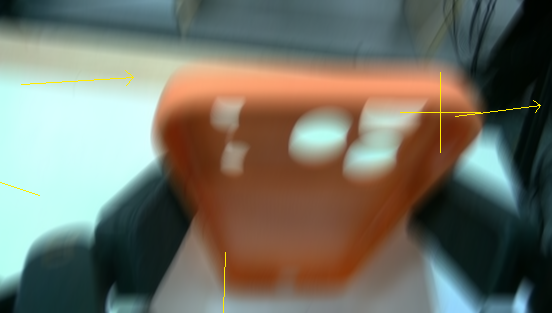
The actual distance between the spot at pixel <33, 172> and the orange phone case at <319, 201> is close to 24 cm.
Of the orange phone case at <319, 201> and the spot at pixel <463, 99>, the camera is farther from the orange phone case at <319, 201>.
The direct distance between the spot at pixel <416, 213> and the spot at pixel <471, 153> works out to 19 cm.
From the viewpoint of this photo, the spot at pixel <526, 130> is 95 cm away.
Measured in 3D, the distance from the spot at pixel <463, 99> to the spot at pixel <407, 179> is 3 cm.
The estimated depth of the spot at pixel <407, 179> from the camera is 8 cm.
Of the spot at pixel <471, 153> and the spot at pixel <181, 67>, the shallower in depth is the spot at pixel <471, 153>.
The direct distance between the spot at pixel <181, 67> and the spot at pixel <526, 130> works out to 114 cm.
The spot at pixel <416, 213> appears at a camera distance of 9 cm.
